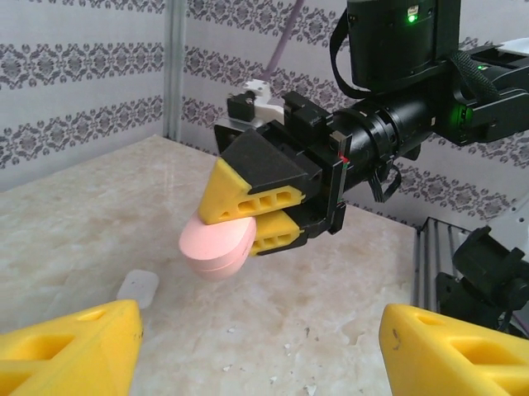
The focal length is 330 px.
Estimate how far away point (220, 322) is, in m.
0.418
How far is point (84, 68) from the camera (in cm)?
65.6
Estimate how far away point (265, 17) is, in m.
0.727
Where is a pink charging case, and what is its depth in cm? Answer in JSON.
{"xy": [216, 249], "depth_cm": 18.7}
